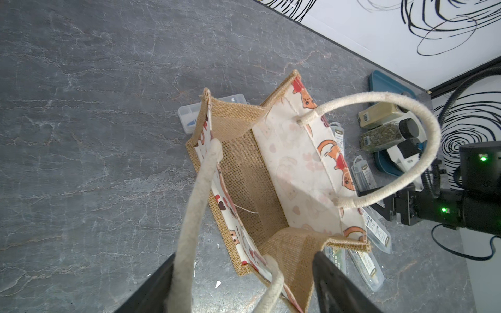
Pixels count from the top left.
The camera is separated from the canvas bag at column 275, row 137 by 29.1 cm.
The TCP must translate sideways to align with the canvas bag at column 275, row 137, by 4.4 cm right.
